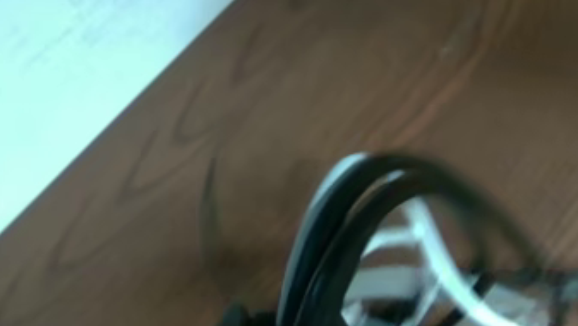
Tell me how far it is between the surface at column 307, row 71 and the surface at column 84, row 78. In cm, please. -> It's about 26.8 cm.
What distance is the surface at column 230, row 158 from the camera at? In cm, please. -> Roughly 64.1 cm from the viewpoint.
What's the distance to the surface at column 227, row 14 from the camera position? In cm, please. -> Estimated at 76.9 cm.
